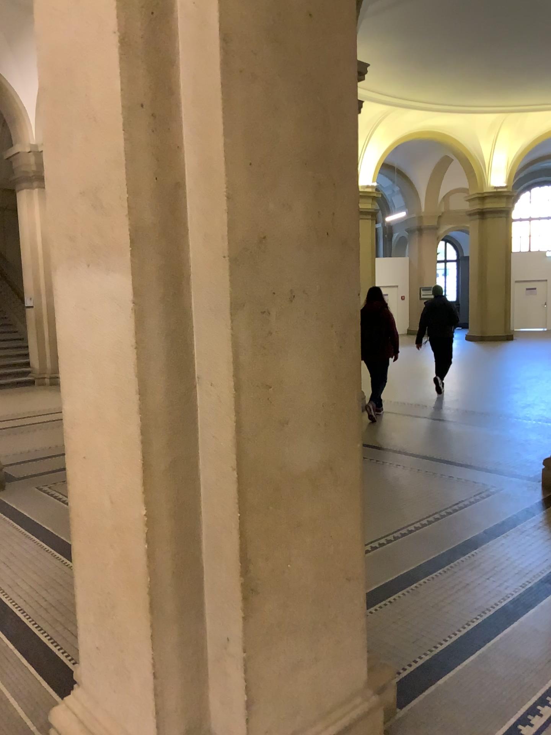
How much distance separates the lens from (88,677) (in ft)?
6.85

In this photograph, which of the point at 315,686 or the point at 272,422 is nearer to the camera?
the point at 272,422

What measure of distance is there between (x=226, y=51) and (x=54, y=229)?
83 centimetres

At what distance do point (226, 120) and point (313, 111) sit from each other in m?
0.34

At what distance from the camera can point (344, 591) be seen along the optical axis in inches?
78.9

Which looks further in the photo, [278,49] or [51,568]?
[51,568]

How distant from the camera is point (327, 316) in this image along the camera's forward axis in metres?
1.86

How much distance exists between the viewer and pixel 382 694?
2.18 m

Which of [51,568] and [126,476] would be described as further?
[51,568]

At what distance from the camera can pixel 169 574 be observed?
1771 millimetres

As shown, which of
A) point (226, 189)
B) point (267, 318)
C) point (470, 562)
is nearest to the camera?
point (226, 189)

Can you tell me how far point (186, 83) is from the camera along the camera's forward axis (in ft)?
5.37

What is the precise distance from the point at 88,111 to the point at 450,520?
11.8ft

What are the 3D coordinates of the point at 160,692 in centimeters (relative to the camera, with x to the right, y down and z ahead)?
(-33, 97, 178)

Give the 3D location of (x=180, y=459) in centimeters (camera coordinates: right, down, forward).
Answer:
(-28, 30, 181)

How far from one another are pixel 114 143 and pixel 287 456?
1000mm

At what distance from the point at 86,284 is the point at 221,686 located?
1.25 m

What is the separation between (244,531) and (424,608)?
71.0 inches

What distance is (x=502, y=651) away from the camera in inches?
107

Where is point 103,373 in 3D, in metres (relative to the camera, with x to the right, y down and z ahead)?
(-0.50, 0.04, 1.78)

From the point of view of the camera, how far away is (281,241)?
1745mm

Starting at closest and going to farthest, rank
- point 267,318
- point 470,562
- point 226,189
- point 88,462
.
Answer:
point 226,189, point 267,318, point 88,462, point 470,562

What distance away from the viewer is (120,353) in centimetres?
172
